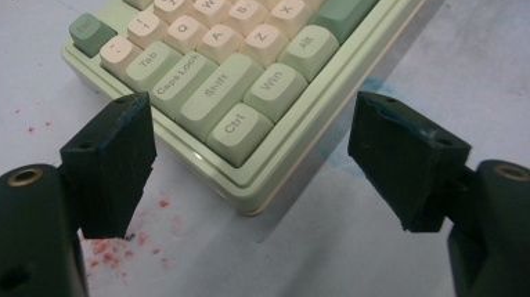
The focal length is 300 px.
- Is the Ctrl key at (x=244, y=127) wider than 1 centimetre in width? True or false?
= True.
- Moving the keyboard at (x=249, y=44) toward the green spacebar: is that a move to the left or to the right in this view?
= right
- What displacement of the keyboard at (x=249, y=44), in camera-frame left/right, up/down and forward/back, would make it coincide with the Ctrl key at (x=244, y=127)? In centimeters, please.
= 0.3 left, 3.6 down and 1.7 back
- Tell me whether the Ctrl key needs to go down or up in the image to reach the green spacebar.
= up
